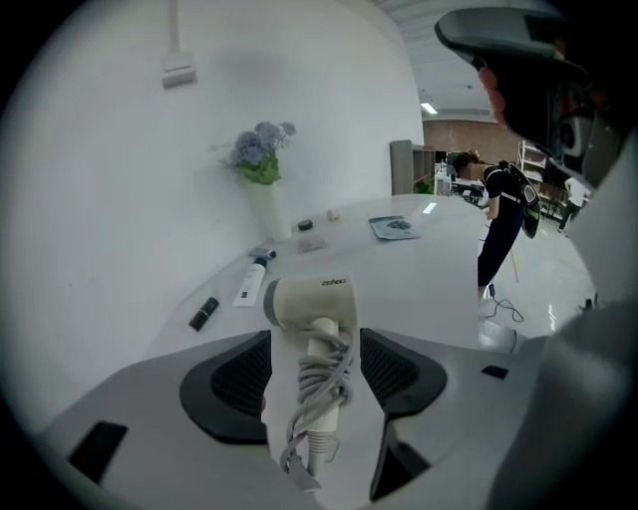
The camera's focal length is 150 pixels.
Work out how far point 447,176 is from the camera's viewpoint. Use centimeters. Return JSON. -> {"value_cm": 244.1}
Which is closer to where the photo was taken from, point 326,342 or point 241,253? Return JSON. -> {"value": "point 326,342"}
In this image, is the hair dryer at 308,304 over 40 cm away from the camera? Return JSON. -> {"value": false}
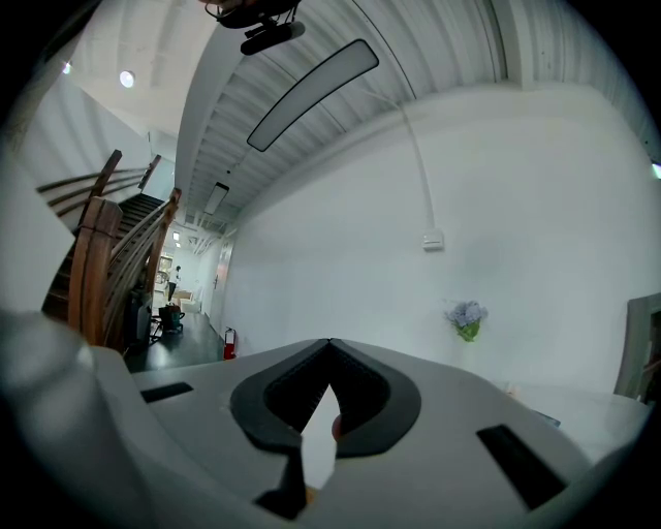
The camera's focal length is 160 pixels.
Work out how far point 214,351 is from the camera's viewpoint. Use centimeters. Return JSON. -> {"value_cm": 179.3}
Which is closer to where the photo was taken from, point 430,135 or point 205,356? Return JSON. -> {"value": "point 430,135"}
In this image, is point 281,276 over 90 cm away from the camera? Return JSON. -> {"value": true}
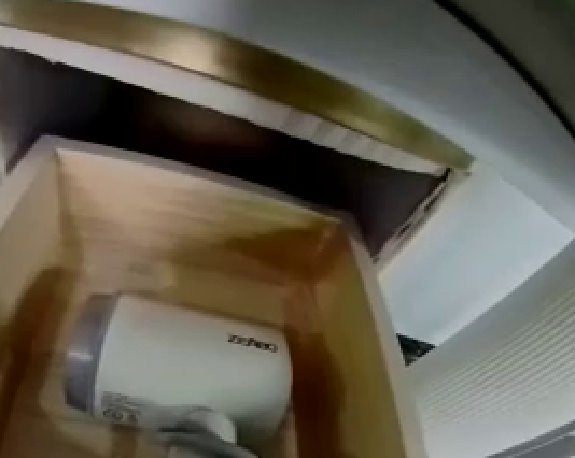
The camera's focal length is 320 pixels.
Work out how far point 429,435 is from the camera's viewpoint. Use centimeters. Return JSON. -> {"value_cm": 63.8}
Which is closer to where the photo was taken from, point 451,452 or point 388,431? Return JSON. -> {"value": "point 388,431"}
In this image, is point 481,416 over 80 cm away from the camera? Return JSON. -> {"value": false}
